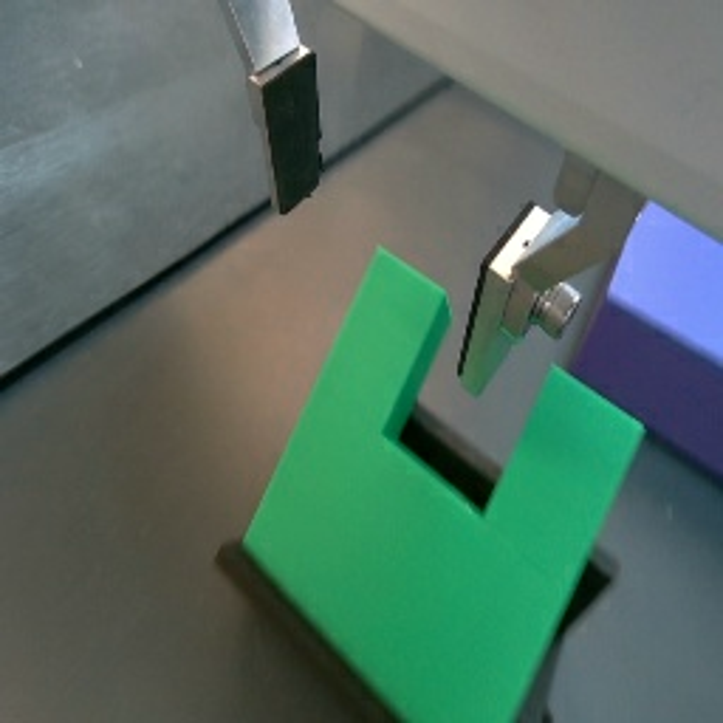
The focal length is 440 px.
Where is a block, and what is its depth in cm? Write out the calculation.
Position in the image: (444, 605)
Edge pixels: (293, 439), (580, 572)
Size in pixels = sqrt((580 - 293)**2 + (572 - 439)**2) = 316 px
Physical size ~ 10.1 cm
Distance from the camera = focal length * physical size / size in pixels = 440 * 10.1 / 316 = 14.1 cm
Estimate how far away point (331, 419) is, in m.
0.163
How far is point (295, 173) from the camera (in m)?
0.151
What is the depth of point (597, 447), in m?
0.137
